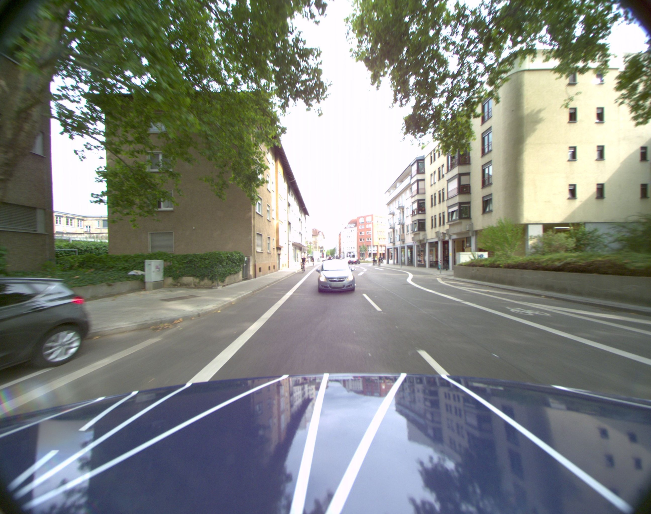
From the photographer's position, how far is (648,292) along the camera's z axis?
644 cm

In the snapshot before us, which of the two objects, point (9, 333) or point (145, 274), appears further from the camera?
point (145, 274)

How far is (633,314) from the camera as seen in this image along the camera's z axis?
6319 mm

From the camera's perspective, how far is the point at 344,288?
35.2 ft

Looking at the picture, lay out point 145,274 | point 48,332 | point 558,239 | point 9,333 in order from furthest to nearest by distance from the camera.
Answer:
1. point 558,239
2. point 145,274
3. point 48,332
4. point 9,333

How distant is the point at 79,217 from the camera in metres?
52.8

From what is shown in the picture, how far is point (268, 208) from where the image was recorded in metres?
21.3

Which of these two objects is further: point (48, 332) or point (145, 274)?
point (145, 274)

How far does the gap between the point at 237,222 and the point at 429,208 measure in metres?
23.5

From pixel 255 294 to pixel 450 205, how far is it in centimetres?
2025

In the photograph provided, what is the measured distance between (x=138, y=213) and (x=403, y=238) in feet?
113

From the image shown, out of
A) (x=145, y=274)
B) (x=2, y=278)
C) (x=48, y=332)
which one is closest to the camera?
(x=48, y=332)

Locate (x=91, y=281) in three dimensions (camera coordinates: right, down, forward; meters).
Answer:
(-9.40, 0.87, 9.12)

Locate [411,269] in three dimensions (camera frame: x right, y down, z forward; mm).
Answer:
(10729, 1223, 28904)

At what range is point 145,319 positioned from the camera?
6.39 m

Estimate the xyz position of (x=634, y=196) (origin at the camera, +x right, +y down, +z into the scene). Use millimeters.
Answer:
(21683, -4425, 16114)

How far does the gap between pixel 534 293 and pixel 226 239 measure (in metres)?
17.4

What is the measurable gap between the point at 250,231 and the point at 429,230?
22.6 metres

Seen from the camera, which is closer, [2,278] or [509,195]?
[2,278]

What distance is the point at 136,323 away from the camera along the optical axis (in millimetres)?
6046

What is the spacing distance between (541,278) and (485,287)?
280 centimetres

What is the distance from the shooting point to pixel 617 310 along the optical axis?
6707 millimetres

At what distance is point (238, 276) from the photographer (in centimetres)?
1355
